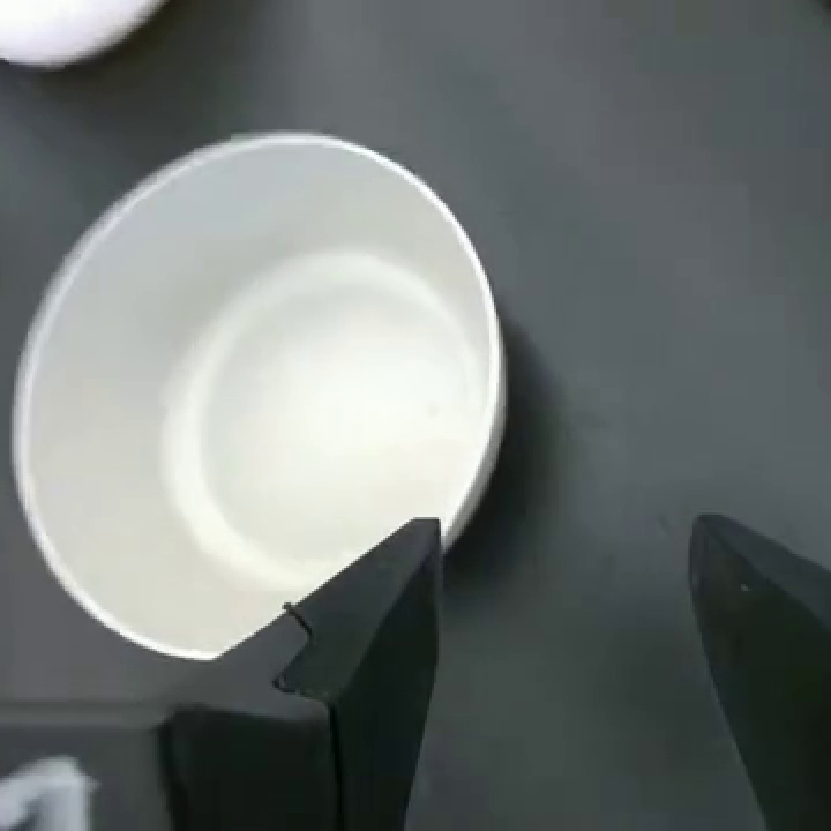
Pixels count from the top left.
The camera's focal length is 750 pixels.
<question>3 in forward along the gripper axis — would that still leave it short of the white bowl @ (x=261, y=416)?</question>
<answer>Yes.</answer>
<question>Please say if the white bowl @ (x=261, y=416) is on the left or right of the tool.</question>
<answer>Left.</answer>
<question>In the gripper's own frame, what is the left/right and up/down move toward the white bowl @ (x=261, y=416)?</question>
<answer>3.9 in to the left; 1.7 in down.</answer>
